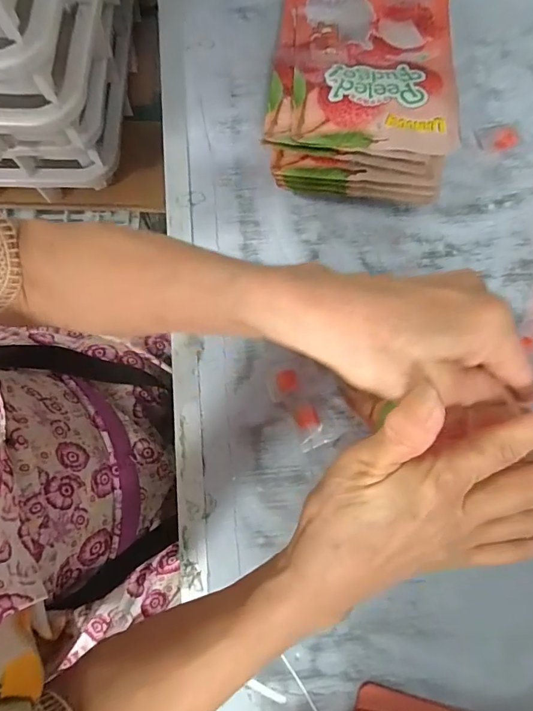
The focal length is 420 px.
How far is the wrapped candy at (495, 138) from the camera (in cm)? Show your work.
Endpoints: (477, 142), (519, 135)
Real span ≈ 4.5 cm
Span in the image = sqrt((519 - 477)^2 + (142 - 135)^2) = 43 px
Distance from the camera = focal length * real span / span in the image = 420 * 4.5 / 43 = 44.0 cm
